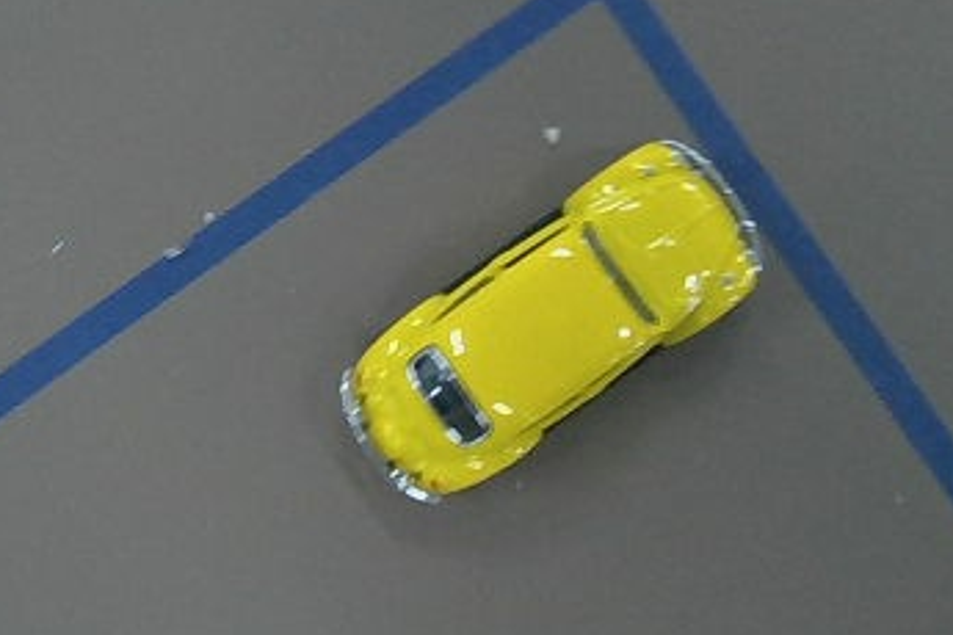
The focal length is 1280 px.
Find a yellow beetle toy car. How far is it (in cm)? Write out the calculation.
Pixel: (645, 255)
Opposite edges: (365, 452), (733, 193)
Size in the image = √((733 - 365)² + (452 - 193)²) = 450 px
Physical size ≈ 10.8 cm
Distance from the camera = focal length · physical size / size in the image = 1280 · 10.8 / 450 = 30.7 cm
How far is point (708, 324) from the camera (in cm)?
31.5
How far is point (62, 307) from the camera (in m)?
0.321
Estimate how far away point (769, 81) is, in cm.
31.6
